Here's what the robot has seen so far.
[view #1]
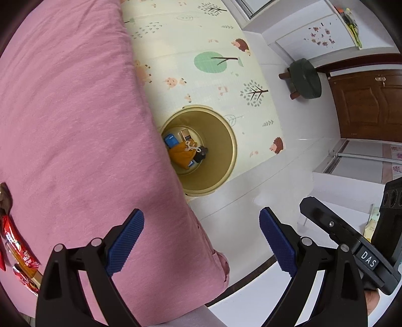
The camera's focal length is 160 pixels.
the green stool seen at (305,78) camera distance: 756 mm.
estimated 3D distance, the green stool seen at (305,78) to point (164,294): 1284 mm.
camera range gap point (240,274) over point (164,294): 852 mm.
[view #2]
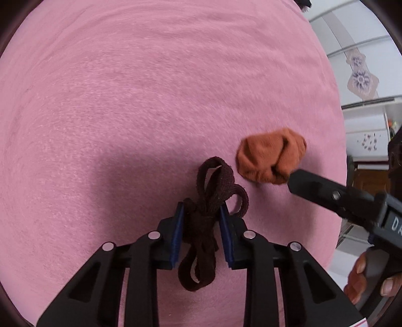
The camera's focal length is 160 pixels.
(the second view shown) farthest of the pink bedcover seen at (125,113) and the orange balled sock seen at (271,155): The orange balled sock.
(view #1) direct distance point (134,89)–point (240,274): 1402 mm.
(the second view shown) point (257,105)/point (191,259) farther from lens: Point (257,105).
